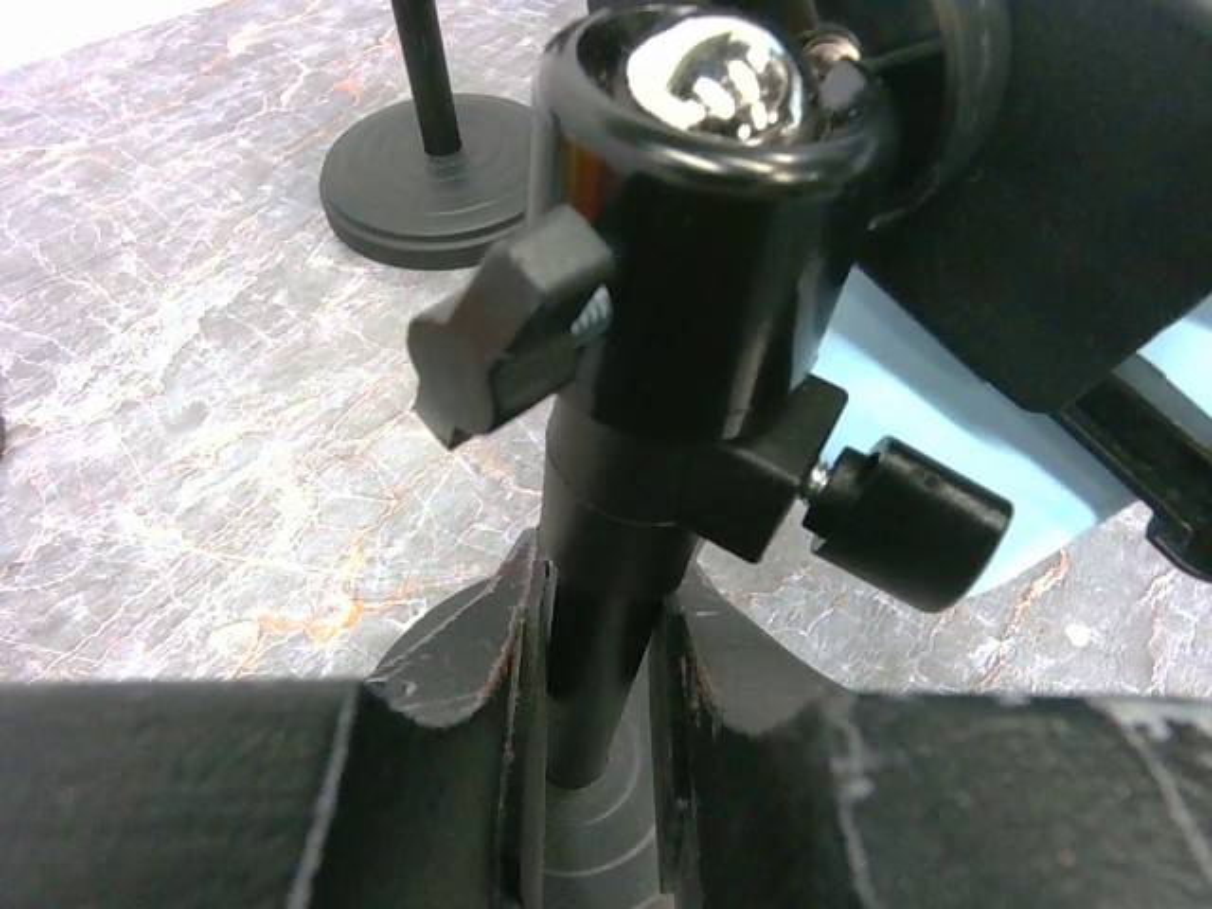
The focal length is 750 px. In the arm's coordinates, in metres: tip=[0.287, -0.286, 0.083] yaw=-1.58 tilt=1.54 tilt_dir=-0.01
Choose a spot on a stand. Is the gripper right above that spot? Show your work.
Stand: at (423, 180)
Spot straight below the gripper: (612, 685)
Gap right in the image ≈ -0.080 m
Gap up in the image ≈ 0.207 m
Image right, in the arm's axes = (cos(yaw), sin(yaw)) = (cos(-1.58), sin(-1.58)) = (-0.009, -1.000)
Image up, in the arm's axes = (-sin(yaw), cos(yaw)) = (1.000, -0.009)
Move = gap right × image right + gap up × image up = -0.080 × (-0.009, -1.000) + 0.207 × (1.000, -0.009) = (0.208, 0.078) m
New position = tip + move = (0.287, -0.286) + (0.208, 0.078) = (0.495, -0.208) m
Length of the move = √(0.208² + 0.078²) = 0.222 m
Lined up (within 0.02 m)? 0.222 ≥ 0.02, so no
